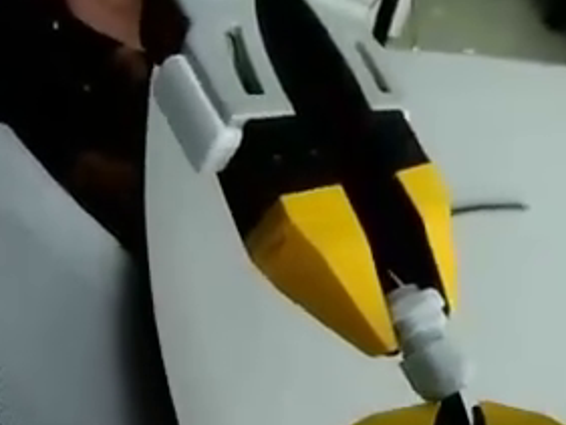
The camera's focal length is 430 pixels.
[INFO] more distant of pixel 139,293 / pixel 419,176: pixel 139,293
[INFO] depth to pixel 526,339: 34.1 cm
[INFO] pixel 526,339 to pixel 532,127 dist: 36.9 cm
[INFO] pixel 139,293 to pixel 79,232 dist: 7.9 cm
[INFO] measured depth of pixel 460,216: 43.3 cm
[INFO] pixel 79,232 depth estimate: 35.2 cm
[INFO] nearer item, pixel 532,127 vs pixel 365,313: pixel 365,313
